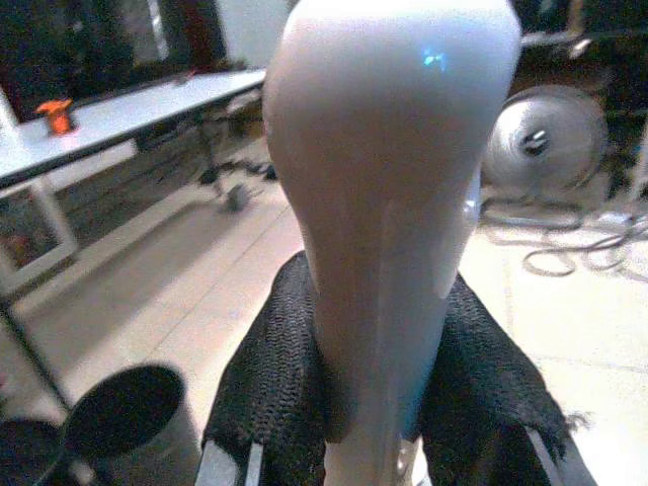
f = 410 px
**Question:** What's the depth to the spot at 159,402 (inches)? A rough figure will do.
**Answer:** 34 in

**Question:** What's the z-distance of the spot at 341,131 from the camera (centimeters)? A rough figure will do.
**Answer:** 6 cm

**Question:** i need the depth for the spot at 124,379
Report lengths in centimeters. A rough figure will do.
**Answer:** 86 cm

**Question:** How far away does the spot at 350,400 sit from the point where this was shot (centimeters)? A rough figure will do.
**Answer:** 7 cm

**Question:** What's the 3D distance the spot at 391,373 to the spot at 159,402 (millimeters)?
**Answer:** 943 mm

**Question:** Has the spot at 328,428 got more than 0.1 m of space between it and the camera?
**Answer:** Nope

